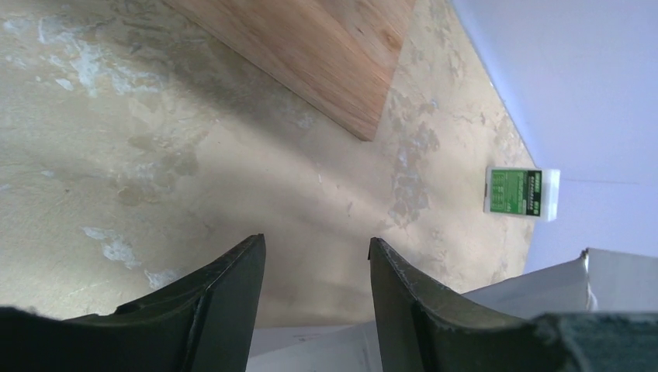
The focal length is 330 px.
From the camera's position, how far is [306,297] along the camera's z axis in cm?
33.2

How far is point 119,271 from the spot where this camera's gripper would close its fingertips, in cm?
15.4

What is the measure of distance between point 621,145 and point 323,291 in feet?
2.201

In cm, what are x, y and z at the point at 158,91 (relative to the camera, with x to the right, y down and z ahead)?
(-11.9, -6.7, 22.5)

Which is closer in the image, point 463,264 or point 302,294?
point 302,294

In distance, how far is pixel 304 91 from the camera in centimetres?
29.6

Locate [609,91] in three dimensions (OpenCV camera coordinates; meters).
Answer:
(0.448, -0.158, 0.536)

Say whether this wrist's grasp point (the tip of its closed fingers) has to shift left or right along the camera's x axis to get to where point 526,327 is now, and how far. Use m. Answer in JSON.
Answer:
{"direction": "right", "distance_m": 0.028}

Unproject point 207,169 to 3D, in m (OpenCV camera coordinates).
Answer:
(-0.096, -0.015, 0.252)

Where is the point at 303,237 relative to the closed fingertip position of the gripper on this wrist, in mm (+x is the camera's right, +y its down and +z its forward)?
(-22, 23, 174)

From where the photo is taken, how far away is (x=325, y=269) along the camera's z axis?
34.5 cm

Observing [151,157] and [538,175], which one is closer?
[151,157]

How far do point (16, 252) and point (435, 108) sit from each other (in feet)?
1.471

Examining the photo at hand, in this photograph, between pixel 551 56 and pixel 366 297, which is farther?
pixel 551 56

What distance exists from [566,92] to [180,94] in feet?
2.046

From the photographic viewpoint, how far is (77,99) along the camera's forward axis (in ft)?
0.641

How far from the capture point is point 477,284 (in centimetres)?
61.2

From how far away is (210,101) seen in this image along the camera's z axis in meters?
0.250

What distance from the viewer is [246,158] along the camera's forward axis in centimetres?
27.4

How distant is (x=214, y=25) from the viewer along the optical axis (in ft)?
0.774

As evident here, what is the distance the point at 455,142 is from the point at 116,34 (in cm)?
44.2

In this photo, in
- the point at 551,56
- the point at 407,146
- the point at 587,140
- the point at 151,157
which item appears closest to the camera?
the point at 151,157

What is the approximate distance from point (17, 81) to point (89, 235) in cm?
9.3

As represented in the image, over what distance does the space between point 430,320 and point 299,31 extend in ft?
0.907

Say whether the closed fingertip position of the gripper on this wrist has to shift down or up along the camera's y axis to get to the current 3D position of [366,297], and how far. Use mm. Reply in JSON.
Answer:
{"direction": "down", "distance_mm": 105}

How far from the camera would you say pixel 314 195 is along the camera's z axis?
0.326 meters

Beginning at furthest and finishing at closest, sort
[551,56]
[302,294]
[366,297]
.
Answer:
[551,56] > [366,297] > [302,294]
